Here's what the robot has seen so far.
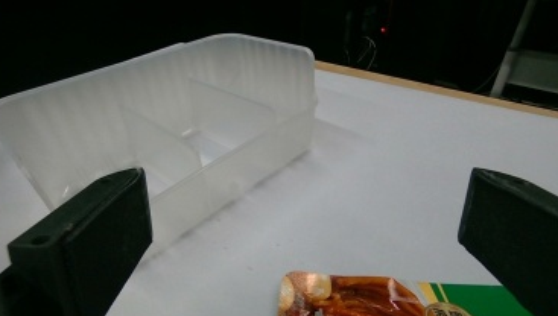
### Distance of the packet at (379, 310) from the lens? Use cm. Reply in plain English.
I'd say 18.0cm.

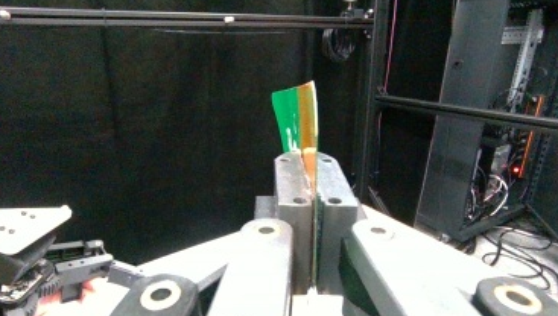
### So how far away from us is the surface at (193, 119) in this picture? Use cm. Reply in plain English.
It's roughly 109.9cm from the lens.

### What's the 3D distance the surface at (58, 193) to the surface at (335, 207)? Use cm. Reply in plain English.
107.6cm

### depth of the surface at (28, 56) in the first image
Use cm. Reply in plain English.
It's about 97.0cm away.

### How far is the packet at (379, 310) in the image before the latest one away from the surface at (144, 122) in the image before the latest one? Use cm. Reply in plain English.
My estimate is 22.3cm.

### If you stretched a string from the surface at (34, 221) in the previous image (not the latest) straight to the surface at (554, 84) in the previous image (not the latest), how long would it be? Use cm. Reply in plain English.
Looks like 172.5cm.

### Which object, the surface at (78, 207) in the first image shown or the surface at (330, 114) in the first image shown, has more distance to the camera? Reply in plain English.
The surface at (330, 114) in the first image shown is further.

